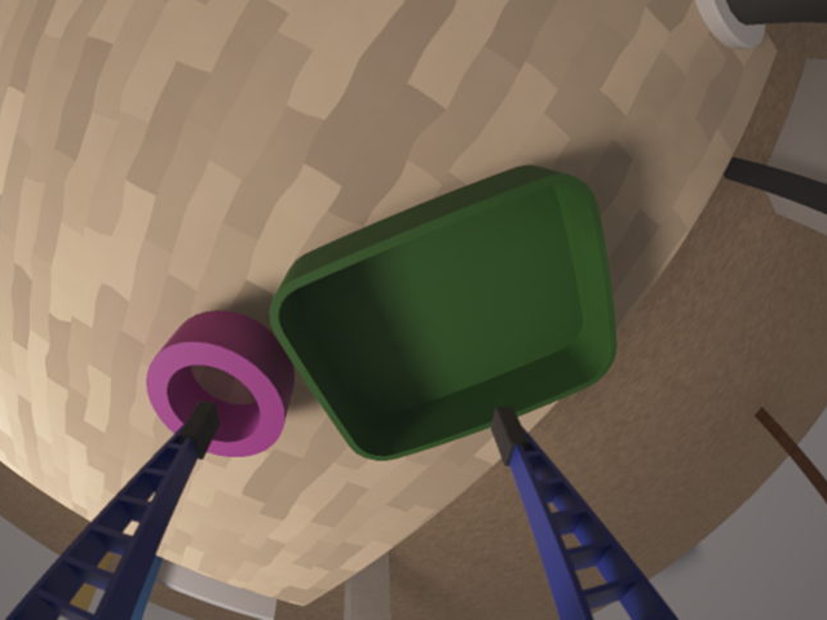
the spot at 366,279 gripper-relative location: right: 3 mm, up: 8 mm, forward: 141 mm
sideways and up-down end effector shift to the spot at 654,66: right: 219 mm, up: 188 mm
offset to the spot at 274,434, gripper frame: left: 67 mm, down: 101 mm, forward: 102 mm
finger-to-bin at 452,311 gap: 159 mm
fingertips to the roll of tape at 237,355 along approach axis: 98 mm
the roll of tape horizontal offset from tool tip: left: 82 mm
